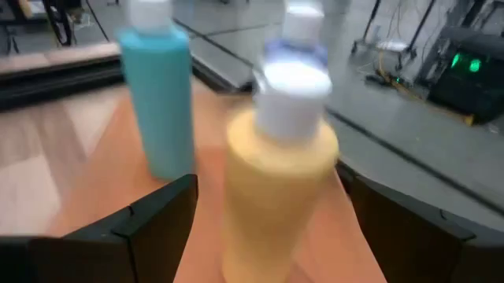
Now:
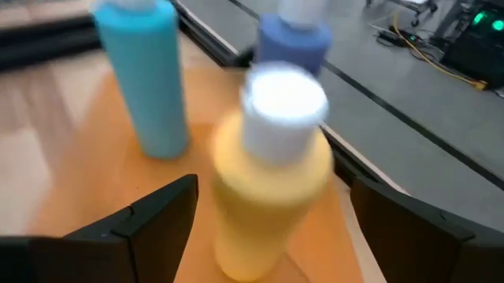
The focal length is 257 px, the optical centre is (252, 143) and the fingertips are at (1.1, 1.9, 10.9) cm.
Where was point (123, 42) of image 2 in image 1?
[142, 61]
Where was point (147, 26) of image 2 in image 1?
[164, 49]
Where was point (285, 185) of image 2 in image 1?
[298, 159]
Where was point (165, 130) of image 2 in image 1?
[175, 149]
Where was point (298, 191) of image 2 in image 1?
[309, 166]
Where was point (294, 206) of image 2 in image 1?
[307, 178]
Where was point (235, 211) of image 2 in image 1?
[247, 200]
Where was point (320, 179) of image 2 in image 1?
[328, 158]
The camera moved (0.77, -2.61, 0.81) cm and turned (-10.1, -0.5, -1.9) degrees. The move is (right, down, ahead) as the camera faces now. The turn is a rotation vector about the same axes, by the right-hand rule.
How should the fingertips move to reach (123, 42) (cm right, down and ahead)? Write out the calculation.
Match in image 1: (142, 61)
Lens distortion: small
Corrected for the turn = (142, 61) rotated by (10.1, 0.5, 1.9) degrees = (140, 4)
Parallax in y = 4 − 42 = -38 px
Pixels from centre = 4 − 143 = -139 px
Depth = (focal length × move down − pixels from centre × move ahead) / parallax = (257 × (-2.61) − (-139) × 0.81) / (-38) = (-670.77 − (-112.59)) / (-38) = -558.18 / (-38) = 14.7 cm
Right of the camera ≈ -7.5 cm
Down from the camera ≈ -5.9 cm
From the fingertips = (right, down, depth) − fingertips = (-7.5, -5.9, 14.7) − (1.1, 1.9, 10.9) = (-8.6, -7.8, 3.8) cm
Would the fingertips close on that exact spot? no
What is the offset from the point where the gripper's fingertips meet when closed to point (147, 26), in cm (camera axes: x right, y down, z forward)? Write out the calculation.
Match in image 1: (164, 49)
Lens distortion: small
Corrected for the turn = (164, 49) rotated by (10.1, 0.5, 1.9) degrees = (163, -9)
Parallax in y = -9 − 26 = -35 px
Pixels from centre = -9 − 143 = -152 px
Depth = (focal length × move down − pixels from centre × move ahead) / parallax = (257 × (-2.61) − (-152) × 0.81) / (-35) = (-670.77 − (-123.12)) / (-35) = -547.65 / (-35) = 15.6 cm
Right of the camera = (x − centre x) × depth / focal length = (147 − 252) × 15.6 / 257 = -6.4 cm
Down from the camera = (y − centre y) × depth / focal length = (26 − 143) × 15.6 / 257 = -7.1 cm
From the fingertips = (right, down, depth) − fingertips = (-6.4, -7.1, 15.6) − (1.1, 1.9, 10.9) = (-7.5, -9.0, 4.7) cm
Would the fingertips close on that exact spot? no
